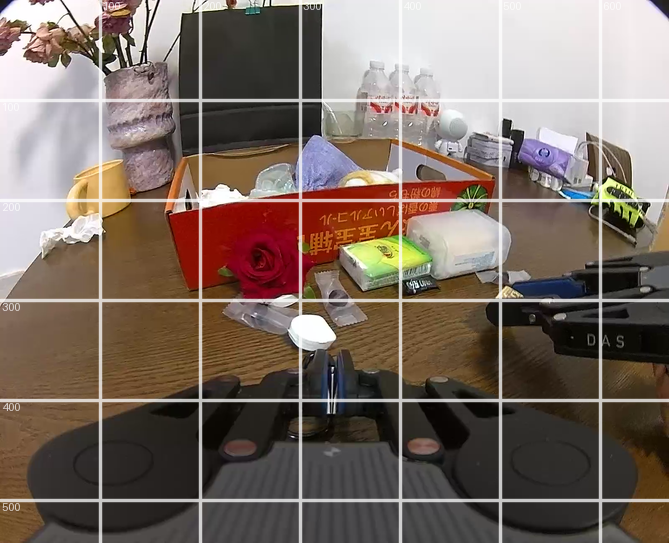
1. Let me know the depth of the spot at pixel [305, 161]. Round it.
39 cm, roughly.
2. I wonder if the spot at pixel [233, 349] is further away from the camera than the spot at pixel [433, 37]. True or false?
false
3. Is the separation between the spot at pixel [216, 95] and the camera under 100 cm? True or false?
true
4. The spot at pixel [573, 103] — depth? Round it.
The spot at pixel [573, 103] sits about 74 cm away.
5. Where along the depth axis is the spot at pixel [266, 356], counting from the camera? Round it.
It's roughly 19 cm from the lens.
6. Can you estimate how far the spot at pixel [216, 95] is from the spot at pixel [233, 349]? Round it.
It's about 46 cm.
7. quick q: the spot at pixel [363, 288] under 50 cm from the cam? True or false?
true
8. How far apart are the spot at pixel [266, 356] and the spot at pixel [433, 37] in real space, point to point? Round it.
Somewhere around 79 cm.
